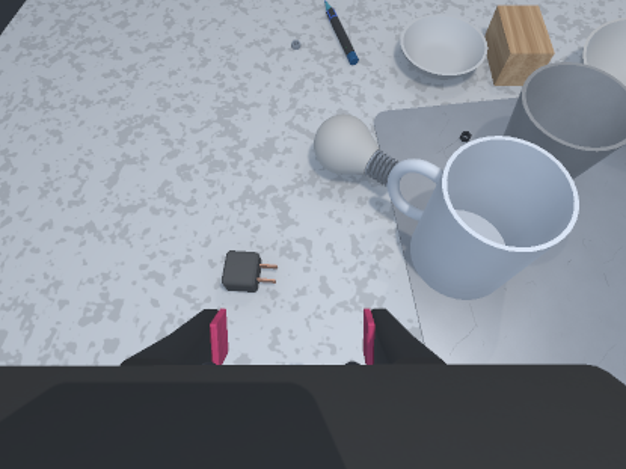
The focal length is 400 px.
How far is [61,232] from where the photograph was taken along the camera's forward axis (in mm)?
369

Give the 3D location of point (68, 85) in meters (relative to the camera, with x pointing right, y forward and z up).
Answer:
(-0.265, 0.446, 0.162)

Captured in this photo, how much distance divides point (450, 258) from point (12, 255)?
1.215ft

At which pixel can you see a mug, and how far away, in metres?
(494,205), 0.337 metres

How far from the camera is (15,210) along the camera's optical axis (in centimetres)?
38.0

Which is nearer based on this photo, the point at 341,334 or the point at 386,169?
the point at 341,334

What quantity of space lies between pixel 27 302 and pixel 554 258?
45.2 centimetres

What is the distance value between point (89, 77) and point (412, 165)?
1.235 feet

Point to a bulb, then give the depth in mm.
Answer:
[350, 150], 344 mm

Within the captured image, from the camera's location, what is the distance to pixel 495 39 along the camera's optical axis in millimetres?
430

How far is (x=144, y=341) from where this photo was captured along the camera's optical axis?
32.5 centimetres

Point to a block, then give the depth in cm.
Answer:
(516, 44), 40.1 cm

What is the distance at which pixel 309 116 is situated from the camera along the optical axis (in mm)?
420

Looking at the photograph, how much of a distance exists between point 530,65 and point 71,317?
1.615 ft

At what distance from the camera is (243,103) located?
0.430 metres

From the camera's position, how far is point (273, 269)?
1.145 feet

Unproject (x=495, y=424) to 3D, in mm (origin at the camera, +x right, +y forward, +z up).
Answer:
(32, 69, -34)

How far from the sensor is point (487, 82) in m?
0.436

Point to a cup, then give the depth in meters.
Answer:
(575, 113), 0.339 meters

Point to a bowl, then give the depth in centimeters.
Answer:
(444, 45), 45.5 centimeters

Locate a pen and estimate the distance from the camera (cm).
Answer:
[341,35], 45.6 cm
